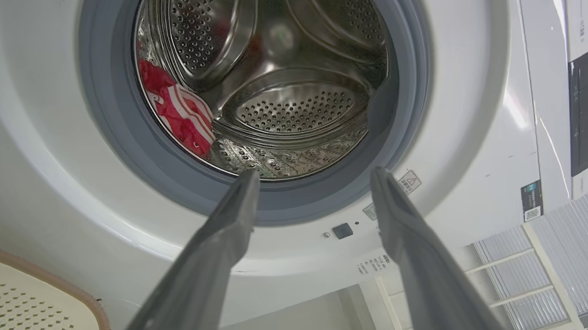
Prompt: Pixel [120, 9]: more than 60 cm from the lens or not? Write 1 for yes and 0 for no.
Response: 0

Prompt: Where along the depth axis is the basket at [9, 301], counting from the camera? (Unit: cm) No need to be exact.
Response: about 38 cm

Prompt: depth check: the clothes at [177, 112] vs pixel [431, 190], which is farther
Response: the clothes at [177, 112]

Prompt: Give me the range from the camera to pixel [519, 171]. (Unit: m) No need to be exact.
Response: about 0.31 m

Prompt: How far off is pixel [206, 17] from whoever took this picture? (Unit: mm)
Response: about 624 mm

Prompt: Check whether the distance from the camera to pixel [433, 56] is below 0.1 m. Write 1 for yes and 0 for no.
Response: 0

